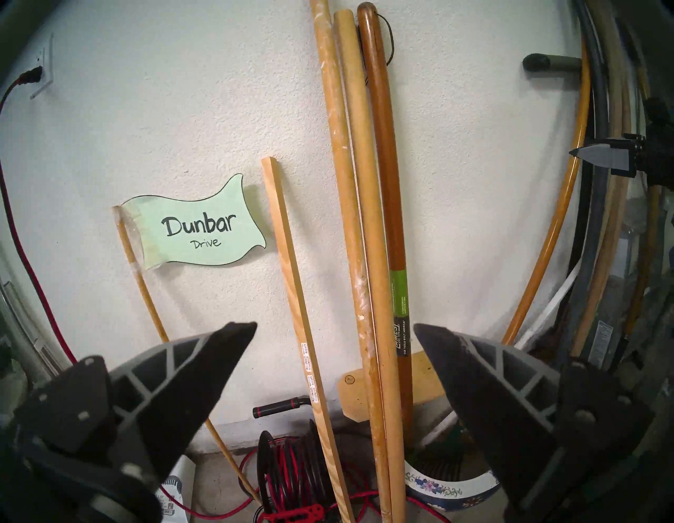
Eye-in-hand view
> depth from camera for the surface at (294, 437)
approx. 82.8 cm
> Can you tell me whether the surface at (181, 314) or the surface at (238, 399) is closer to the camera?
the surface at (181, 314)
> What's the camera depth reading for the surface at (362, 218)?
approx. 36.2 cm
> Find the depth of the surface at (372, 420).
approx. 41.4 cm
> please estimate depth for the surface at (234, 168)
approx. 42.0 cm
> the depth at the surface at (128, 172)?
approx. 38.6 cm
